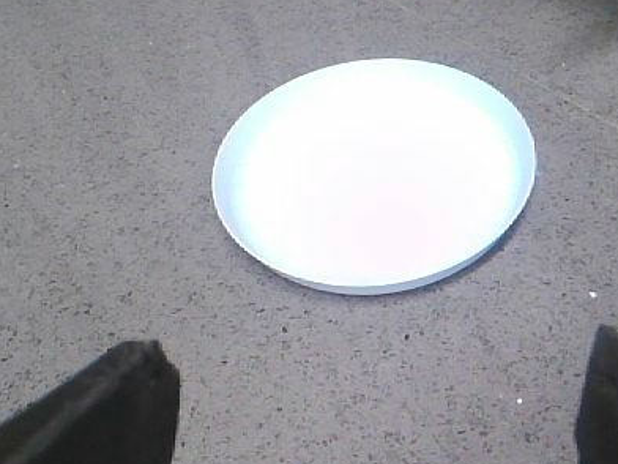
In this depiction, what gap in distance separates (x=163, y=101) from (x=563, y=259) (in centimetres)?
28.8

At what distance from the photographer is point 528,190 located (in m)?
0.403

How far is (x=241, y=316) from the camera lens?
401 mm

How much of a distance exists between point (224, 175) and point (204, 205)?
0.076 feet

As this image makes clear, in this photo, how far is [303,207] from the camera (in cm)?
44.1

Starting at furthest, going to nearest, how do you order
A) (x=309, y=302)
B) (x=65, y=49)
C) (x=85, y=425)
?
(x=65, y=49) > (x=309, y=302) > (x=85, y=425)

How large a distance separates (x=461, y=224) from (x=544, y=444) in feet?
0.419

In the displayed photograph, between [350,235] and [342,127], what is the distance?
0.305 feet

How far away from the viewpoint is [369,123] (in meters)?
0.481

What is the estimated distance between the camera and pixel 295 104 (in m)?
0.492

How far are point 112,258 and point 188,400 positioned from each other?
4.24 inches

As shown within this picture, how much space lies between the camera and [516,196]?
40.8cm

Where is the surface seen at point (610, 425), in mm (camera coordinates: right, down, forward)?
(40, 26, 100)

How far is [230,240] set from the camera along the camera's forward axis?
0.438 meters

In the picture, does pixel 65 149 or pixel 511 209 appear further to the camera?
pixel 65 149

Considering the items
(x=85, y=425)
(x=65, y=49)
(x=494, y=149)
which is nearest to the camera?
(x=85, y=425)

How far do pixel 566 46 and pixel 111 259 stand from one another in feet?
1.055

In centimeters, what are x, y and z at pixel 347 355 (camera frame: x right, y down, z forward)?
(1.9, 6.0, 37.5)

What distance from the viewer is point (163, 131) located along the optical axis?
0.511m

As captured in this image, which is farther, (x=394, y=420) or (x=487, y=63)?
(x=487, y=63)

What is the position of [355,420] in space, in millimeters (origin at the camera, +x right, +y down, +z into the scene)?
(21, 85, 351)

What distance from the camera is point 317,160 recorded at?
18.36 inches

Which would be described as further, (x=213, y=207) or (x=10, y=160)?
(x=10, y=160)
